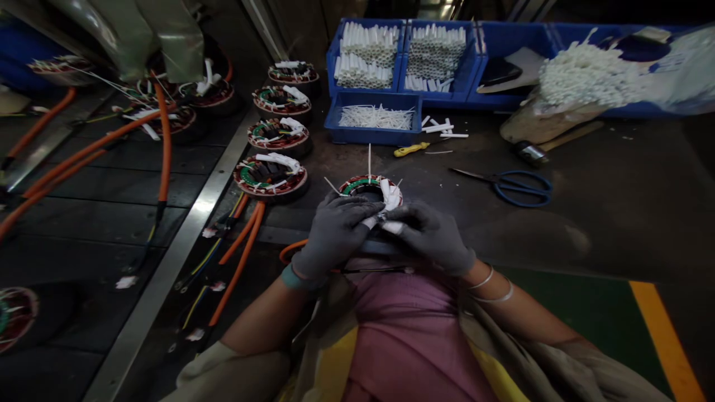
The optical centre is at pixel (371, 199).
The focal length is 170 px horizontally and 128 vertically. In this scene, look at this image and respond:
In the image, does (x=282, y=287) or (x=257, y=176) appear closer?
(x=282, y=287)

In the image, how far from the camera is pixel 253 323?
0.226 metres

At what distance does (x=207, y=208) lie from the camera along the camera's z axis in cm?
36.4

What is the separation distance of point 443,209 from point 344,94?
0.420 m

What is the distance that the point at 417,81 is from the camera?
1.537 ft

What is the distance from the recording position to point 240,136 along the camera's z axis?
1.382 feet

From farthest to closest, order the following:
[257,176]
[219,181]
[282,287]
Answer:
[219,181]
[257,176]
[282,287]

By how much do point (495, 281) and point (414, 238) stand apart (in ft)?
0.480

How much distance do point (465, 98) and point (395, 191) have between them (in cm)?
33.7

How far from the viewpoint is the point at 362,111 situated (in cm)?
41.2

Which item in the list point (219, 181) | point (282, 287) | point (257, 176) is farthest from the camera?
point (219, 181)

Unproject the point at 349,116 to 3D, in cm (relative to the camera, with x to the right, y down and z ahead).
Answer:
(-5.1, -26.2, 41.4)

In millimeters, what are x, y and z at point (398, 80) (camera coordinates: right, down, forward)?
(58, -344, 382)

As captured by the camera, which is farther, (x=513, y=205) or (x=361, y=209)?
(x=513, y=205)

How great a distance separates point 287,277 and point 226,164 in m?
0.368

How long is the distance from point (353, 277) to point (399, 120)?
1.693 ft

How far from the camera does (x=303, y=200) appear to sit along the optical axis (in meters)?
0.359

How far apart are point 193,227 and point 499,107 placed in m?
0.770

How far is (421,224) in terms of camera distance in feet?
0.757

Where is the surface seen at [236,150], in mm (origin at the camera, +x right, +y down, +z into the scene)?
(-313, -153, 408)

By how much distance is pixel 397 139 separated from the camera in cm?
37.0

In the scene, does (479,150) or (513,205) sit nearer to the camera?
(513,205)

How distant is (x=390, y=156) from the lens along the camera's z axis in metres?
0.395
